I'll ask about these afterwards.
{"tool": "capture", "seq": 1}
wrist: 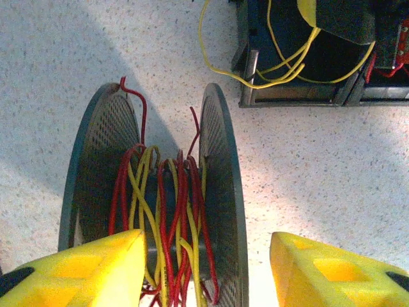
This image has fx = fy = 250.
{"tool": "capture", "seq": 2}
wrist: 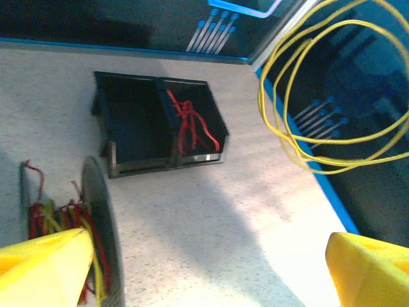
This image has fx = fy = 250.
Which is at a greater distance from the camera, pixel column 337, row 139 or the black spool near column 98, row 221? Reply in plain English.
I think pixel column 337, row 139.
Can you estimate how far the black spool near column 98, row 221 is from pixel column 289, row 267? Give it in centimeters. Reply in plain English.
My estimate is 44 cm.
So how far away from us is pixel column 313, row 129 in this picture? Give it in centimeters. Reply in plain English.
Pixel column 313, row 129 sits about 78 cm away.
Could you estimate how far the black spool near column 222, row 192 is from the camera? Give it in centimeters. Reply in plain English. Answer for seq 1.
Looks like 12 cm.
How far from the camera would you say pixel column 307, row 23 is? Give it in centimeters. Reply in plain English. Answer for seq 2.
Roughly 73 cm from the viewpoint.
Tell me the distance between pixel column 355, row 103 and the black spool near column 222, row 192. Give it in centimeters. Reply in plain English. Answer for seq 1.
About 24 cm apart.
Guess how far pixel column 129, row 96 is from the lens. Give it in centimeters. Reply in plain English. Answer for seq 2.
Maybe 50 cm.
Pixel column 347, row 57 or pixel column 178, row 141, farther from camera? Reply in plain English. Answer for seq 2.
That's pixel column 347, row 57.
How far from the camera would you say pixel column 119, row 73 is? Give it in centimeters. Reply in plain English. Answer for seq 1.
29 cm from the camera.
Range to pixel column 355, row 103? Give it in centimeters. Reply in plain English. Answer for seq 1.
Roughly 28 cm from the viewpoint.
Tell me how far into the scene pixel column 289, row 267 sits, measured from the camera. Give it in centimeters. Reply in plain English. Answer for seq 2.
Around 53 cm.
